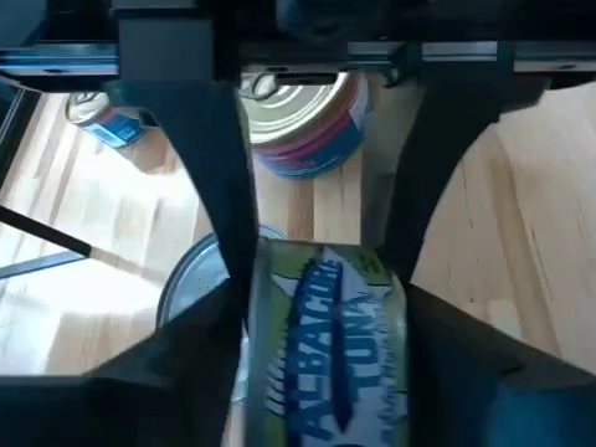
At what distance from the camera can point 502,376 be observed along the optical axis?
0.060 m

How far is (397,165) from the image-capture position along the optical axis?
0.099 metres

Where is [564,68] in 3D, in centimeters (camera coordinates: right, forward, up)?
(6.1, 9.4, 3.5)

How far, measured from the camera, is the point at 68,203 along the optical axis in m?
0.363

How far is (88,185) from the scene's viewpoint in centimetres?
35.9

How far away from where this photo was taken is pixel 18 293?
337 mm

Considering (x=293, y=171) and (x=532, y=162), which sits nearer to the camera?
(x=532, y=162)

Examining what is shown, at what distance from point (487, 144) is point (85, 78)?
0.574 ft

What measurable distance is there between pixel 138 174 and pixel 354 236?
0.677 feet

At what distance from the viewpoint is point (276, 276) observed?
8.8cm

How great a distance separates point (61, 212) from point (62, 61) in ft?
1.061

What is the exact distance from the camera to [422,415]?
0.272ft

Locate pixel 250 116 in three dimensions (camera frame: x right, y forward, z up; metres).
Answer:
(-0.027, 0.224, 0.060)

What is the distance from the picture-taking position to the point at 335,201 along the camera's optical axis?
223 mm

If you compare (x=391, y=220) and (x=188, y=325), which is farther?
(x=391, y=220)

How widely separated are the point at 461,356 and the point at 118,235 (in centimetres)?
28.9

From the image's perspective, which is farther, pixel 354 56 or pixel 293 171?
pixel 293 171
